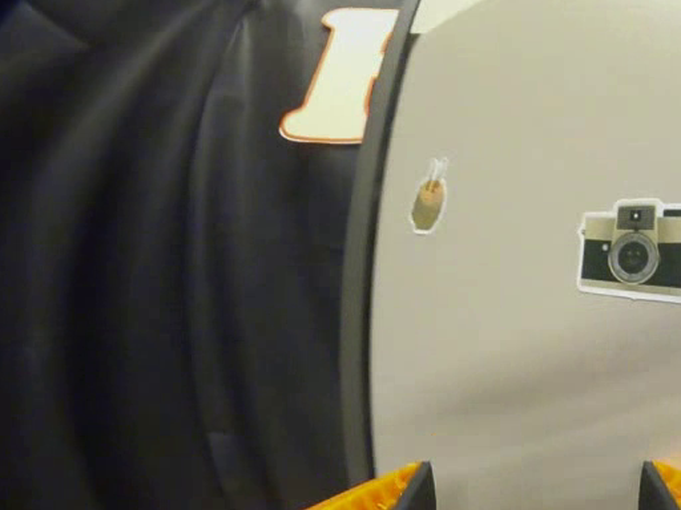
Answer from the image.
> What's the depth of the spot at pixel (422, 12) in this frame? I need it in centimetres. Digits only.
33.7
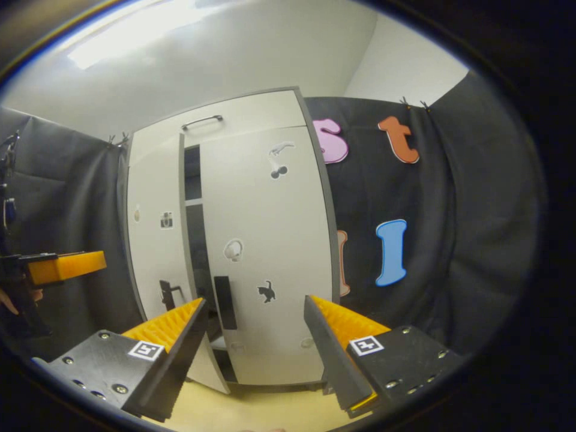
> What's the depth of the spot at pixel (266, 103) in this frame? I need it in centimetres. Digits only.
39.5
